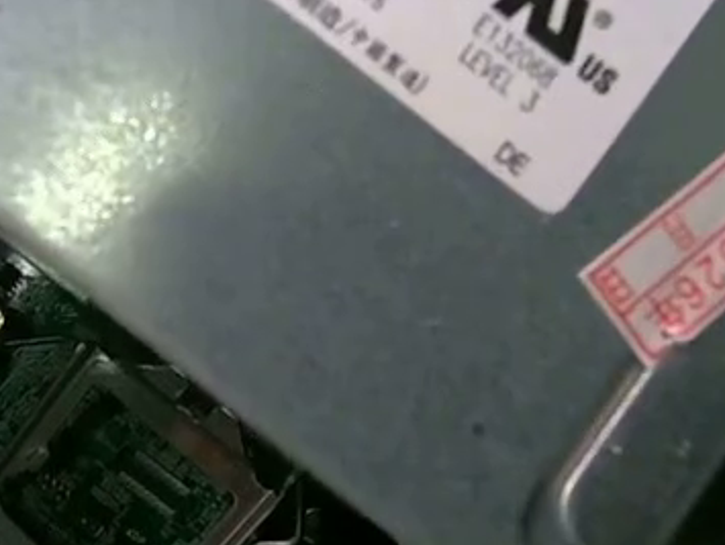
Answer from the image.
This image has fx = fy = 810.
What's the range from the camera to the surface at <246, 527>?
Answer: 17.9 centimetres
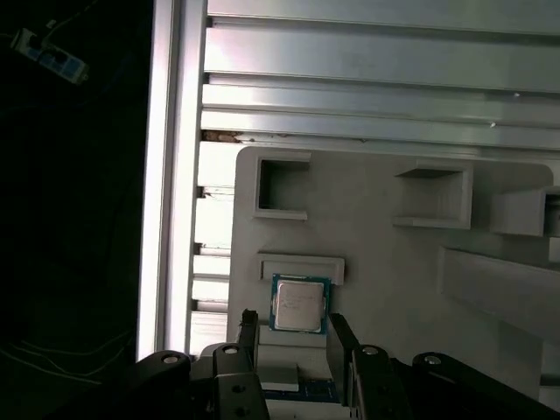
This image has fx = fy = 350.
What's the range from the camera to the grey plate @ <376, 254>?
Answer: 23.6 centimetres
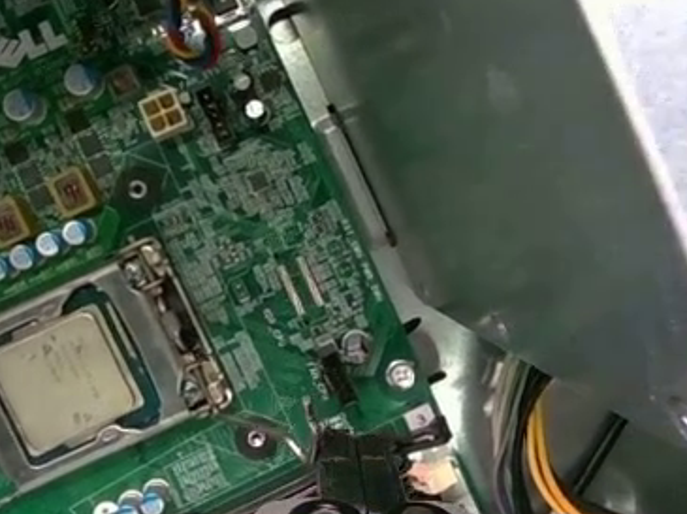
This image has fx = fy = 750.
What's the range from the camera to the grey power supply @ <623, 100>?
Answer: 6.5 centimetres
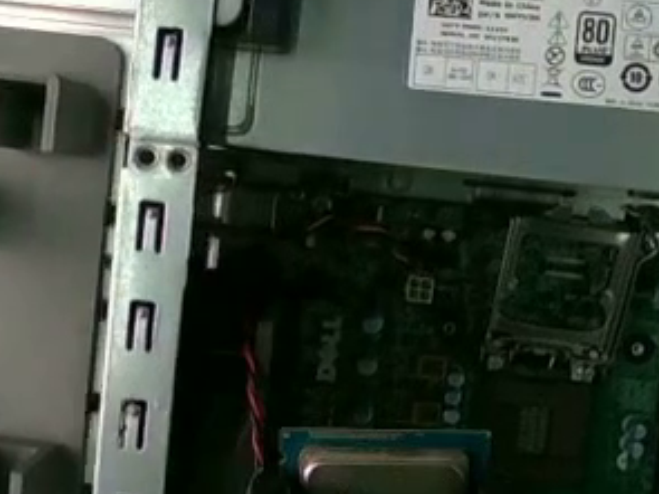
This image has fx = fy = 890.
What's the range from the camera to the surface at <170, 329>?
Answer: 19.6 centimetres
